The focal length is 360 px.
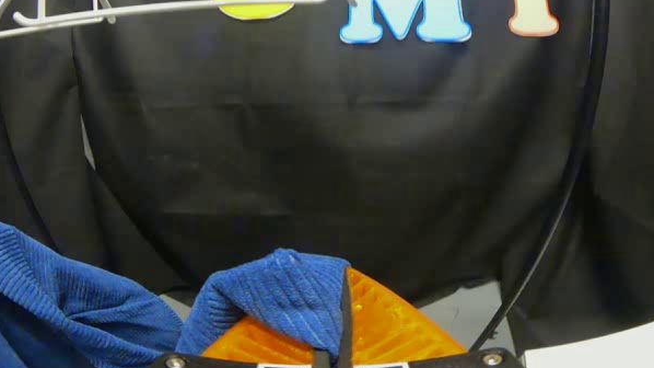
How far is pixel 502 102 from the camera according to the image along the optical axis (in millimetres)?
745

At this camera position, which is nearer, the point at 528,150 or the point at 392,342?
the point at 392,342

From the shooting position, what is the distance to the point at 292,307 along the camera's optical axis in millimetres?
113

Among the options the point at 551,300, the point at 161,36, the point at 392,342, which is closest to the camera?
the point at 392,342

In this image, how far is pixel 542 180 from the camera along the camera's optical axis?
855mm

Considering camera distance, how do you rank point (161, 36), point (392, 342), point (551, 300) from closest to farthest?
1. point (392, 342)
2. point (161, 36)
3. point (551, 300)

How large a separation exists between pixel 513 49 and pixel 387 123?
1.272ft

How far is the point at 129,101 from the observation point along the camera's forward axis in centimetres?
72.4

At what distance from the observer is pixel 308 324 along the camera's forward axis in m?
0.106

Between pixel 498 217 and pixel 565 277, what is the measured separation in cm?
36.4

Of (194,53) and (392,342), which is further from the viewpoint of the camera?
(194,53)

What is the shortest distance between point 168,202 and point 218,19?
52.8cm

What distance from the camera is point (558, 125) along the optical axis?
2.546 feet

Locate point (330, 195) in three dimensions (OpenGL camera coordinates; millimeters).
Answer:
(9, -32, -834)

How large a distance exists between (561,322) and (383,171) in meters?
0.880

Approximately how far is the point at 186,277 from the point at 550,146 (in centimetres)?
115.2

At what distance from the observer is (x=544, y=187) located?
86.7cm

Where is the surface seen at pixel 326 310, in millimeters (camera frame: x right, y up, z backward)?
(0, -49, -112)

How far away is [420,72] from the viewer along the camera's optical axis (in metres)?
0.718

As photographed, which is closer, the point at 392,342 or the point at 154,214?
the point at 392,342

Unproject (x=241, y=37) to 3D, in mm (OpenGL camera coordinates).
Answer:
(-187, 345, -667)

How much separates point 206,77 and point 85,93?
1.063ft

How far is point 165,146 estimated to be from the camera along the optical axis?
77.7 cm
